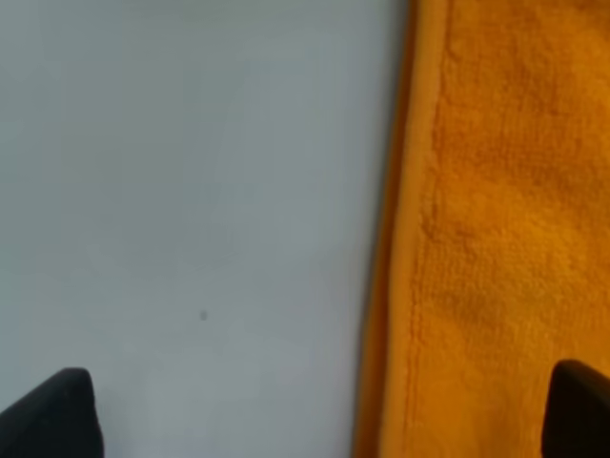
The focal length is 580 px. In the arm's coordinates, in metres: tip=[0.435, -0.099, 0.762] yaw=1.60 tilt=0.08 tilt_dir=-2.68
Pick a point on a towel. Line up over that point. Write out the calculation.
Towel: at (490, 286)
Spot straight below the gripper: (317, 309)
Offset right in the image ≈ 0.041 m
Offset up in the image ≈ 0.010 m
Image right, in the arm's axes = (cos(yaw), sin(yaw)) = (cos(1.60), sin(1.60)) = (-0.029, 1.000)
Image up, in the arm's axes = (-sin(yaw), cos(yaw)) = (-1.000, -0.029)
Move = offset right * image right + offset up * image up = 0.041 * (-0.029, 1.000) + 0.010 * (-1.000, -0.029) = (-0.011, 0.041) m
Goal = tip + move = (0.435, -0.099) + (-0.011, 0.041) = (0.424, -0.058) m
Distance to move = sqrt((-0.011)^2 + 0.041^2) = 0.042 m
Lined up before the move (within 0.02 m)? 0.042 >= 0.02, so no
